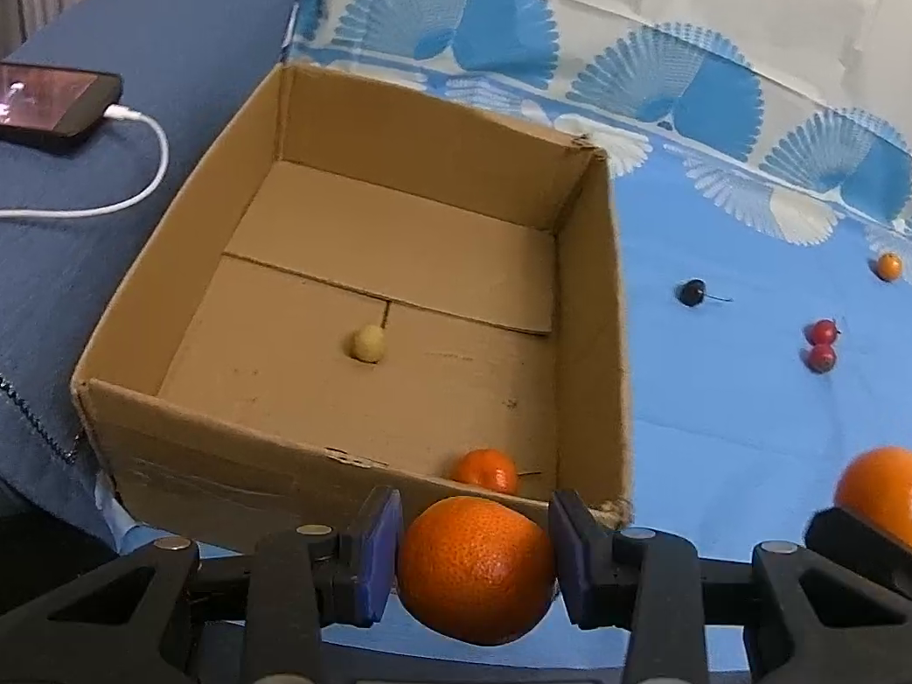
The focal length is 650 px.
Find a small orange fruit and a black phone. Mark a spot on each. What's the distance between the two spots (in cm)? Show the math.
Small orange fruit: pixel (475, 572), depth ≈ 12.0 cm
Black phone: pixel (42, 106), depth ≈ 32.1 cm
Offset across the image ≈ 33.6 cm
Depth offset = 32.1 − 12.0 = 20.1 cm
Total distance = √(offset across the image² + depth offset²) = √(33.6² + 20.1²) = 39.2 cm
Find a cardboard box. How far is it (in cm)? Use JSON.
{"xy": [344, 205], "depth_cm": 54.7}
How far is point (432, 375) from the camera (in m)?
0.463
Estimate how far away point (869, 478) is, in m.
0.149
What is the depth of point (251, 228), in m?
0.499
